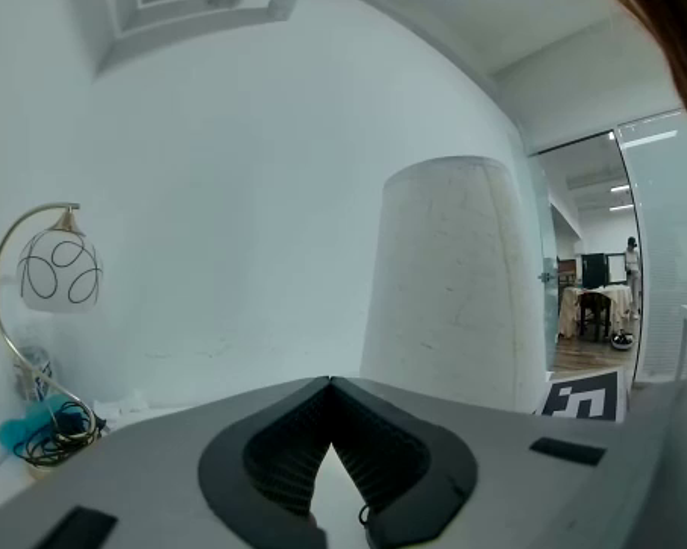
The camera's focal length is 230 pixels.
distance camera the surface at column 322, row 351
605 millimetres

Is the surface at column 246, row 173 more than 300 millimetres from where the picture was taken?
Yep

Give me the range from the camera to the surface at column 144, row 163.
380 millimetres

